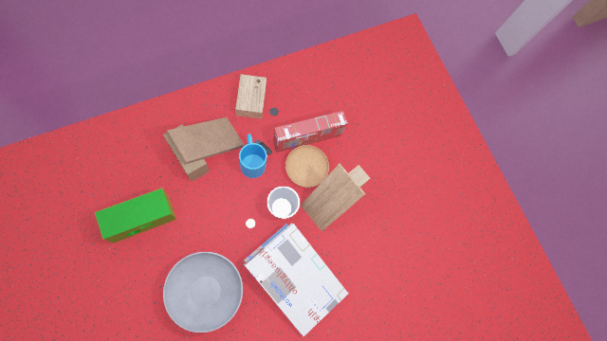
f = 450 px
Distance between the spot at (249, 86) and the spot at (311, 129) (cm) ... 21.1 centimetres
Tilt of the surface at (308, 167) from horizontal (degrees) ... 0 degrees
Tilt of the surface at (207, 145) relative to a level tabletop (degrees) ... 35 degrees
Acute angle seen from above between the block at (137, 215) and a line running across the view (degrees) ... 23 degrees
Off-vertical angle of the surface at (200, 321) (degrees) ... 50 degrees
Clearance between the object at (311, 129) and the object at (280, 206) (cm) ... 11.0 centimetres
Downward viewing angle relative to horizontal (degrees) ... 73 degrees
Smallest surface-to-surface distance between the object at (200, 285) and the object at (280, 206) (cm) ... 14.6 centimetres
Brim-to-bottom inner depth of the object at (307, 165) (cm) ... 3.0 centimetres
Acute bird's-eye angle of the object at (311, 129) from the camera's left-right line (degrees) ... 17 degrees
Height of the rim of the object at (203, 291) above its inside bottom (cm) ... 5.0 centimetres
